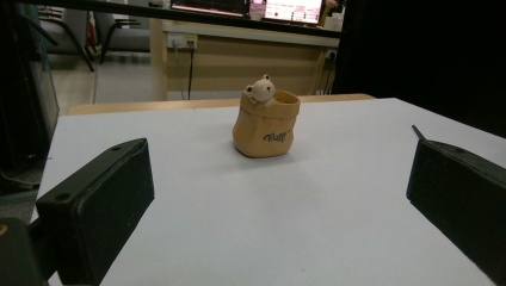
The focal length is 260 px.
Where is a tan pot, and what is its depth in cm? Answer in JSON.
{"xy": [266, 128], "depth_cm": 32.4}
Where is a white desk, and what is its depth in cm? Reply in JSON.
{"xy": [269, 237], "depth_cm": 22.7}
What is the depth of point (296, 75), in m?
1.955
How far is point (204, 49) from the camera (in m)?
1.605
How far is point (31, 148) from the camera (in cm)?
122.6
